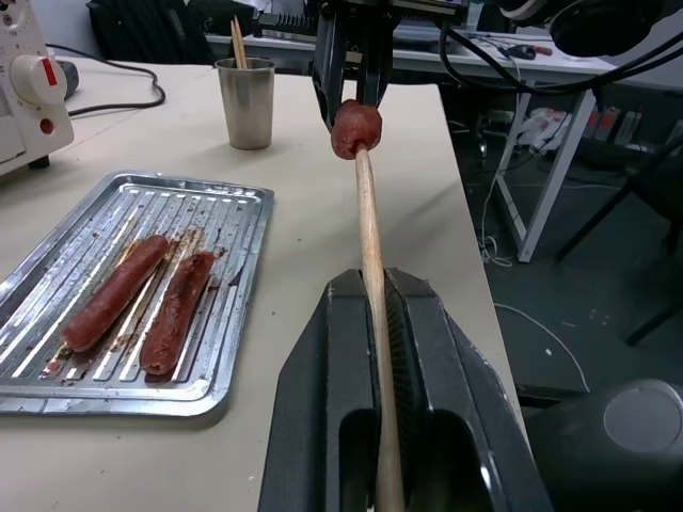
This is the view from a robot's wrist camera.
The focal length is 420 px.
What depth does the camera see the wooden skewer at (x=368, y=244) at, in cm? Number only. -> 10.8
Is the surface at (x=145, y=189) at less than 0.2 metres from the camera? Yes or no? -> no
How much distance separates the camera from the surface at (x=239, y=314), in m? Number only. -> 0.231
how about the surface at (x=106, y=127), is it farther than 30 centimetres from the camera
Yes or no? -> yes
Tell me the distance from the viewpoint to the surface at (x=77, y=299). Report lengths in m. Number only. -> 0.240
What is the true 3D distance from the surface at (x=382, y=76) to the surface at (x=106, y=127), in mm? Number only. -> 387
